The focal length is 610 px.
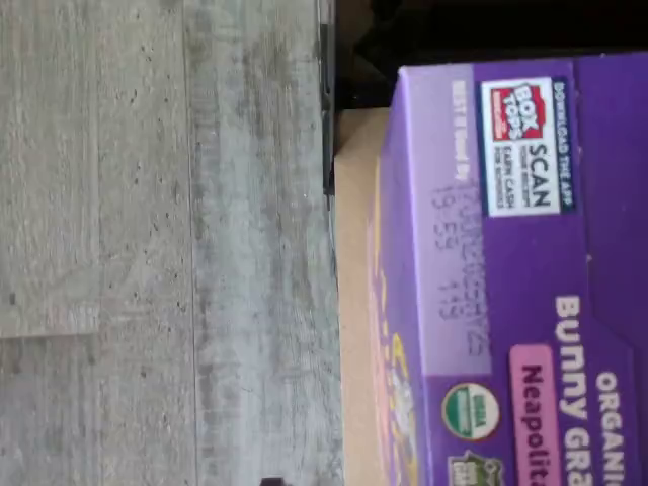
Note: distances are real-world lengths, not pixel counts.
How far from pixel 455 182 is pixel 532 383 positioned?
38 millimetres

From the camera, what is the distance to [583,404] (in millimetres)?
107

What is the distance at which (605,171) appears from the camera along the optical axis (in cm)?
11.0

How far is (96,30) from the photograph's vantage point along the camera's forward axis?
39.2 cm

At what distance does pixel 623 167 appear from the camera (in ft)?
0.361

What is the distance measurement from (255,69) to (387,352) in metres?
0.278

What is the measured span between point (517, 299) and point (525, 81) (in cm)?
3.9

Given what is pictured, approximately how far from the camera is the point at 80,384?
0.374 metres

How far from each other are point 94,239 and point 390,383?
0.275 meters

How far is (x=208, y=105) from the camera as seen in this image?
0.390 meters

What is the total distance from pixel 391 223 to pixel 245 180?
0.253 metres

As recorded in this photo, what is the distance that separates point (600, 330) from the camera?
10.8 centimetres

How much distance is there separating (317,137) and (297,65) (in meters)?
0.048

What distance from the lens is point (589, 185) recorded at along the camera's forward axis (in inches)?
4.31

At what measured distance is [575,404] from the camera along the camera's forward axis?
107 millimetres

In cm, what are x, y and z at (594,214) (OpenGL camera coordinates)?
(4.7, 0.7, -10.9)

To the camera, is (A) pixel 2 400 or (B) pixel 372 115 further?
(A) pixel 2 400

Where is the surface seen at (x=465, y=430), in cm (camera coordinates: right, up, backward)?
(2.3, -3.1, -10.8)

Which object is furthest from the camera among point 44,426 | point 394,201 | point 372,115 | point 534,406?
point 44,426

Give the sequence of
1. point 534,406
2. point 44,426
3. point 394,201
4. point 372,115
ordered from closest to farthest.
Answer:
point 534,406 → point 394,201 → point 372,115 → point 44,426

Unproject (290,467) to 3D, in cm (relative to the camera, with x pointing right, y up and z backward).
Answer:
(-2.6, -13.0, -37.3)

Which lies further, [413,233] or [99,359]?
[99,359]

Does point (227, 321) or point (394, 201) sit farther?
point (227, 321)
